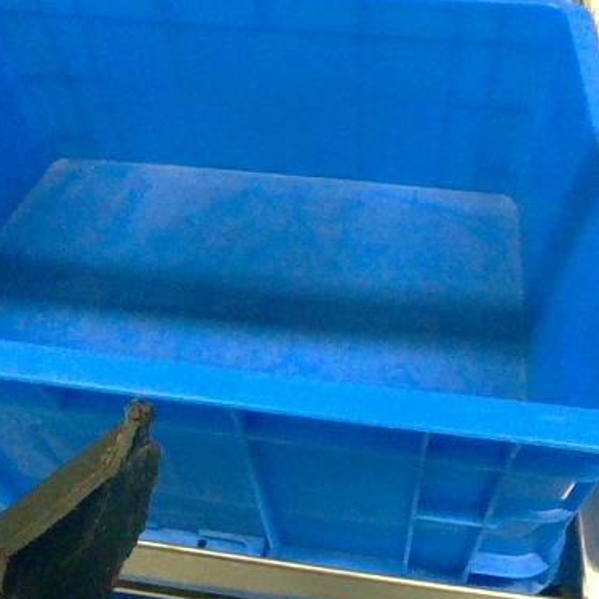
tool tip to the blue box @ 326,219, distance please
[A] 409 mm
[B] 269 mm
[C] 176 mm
[A] 409 mm
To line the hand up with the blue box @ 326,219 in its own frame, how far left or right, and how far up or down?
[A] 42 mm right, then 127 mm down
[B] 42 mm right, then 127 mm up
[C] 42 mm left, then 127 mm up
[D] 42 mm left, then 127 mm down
[D] 42 mm left, then 127 mm down
